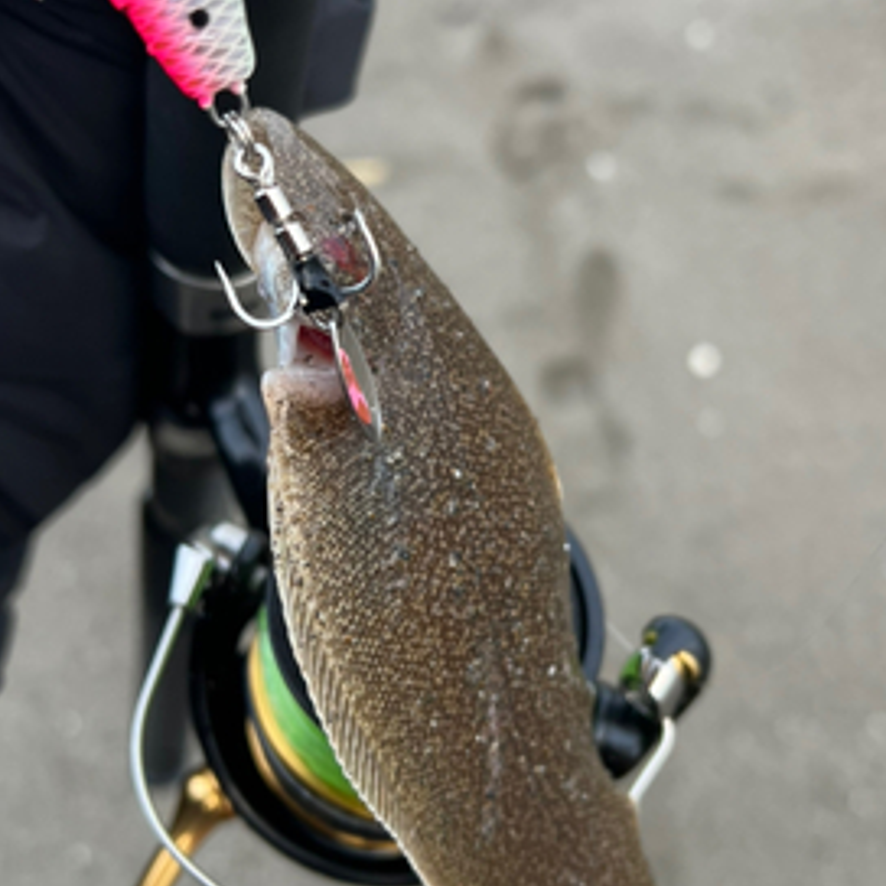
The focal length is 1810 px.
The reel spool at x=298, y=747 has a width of six centimetres.
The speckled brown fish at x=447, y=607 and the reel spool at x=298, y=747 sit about four centimetres from each other.
